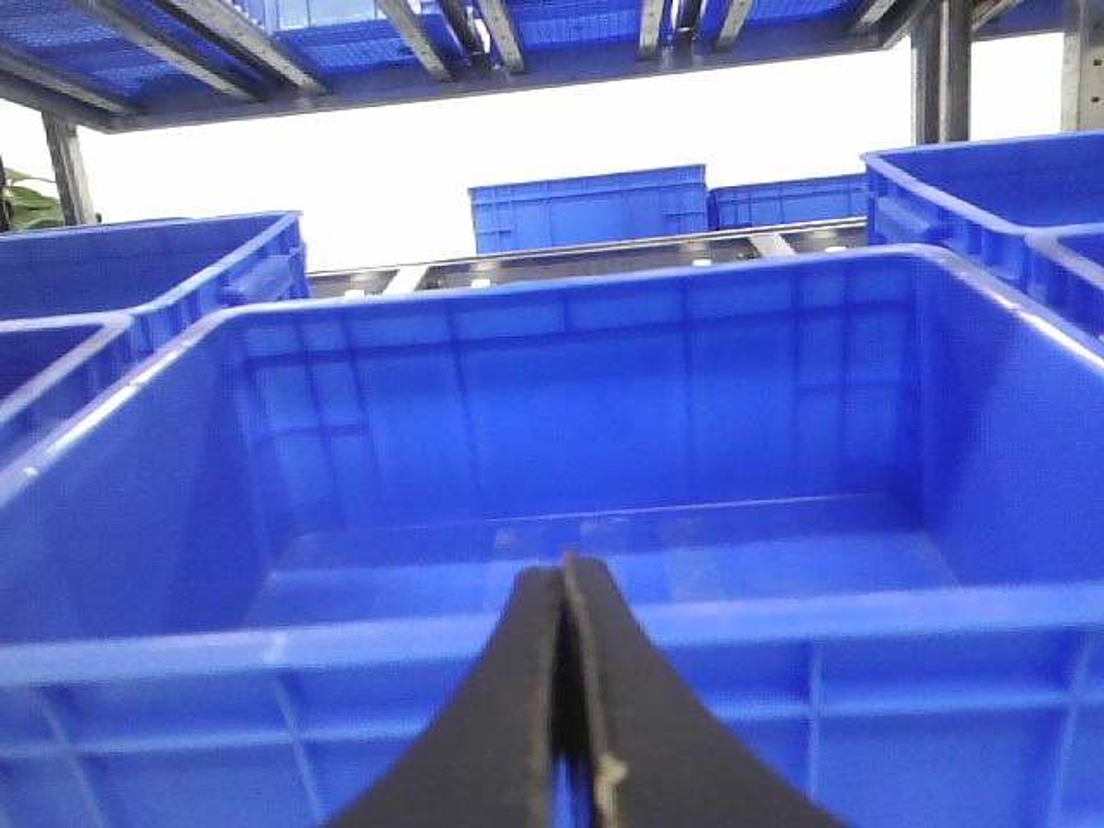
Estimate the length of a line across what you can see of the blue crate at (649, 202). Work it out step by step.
Real size ~ 41.4 cm
Edge pixels: (474, 221), (705, 197)
Size in the image = sqrt((705 - 474)**2 + (221 - 197)**2) = 232 px
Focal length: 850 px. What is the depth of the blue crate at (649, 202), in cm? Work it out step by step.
Depth = focal length * real size / size in the image = 850 * 41.4 / 232 = 151.7 cm
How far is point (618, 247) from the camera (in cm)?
117.3
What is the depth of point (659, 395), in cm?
52.3
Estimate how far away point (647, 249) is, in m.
1.166
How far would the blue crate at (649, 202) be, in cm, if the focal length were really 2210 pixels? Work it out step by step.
Depth = focal length * real size / size in the image = 2210 * 41.4 / 232 = 394.4 cm
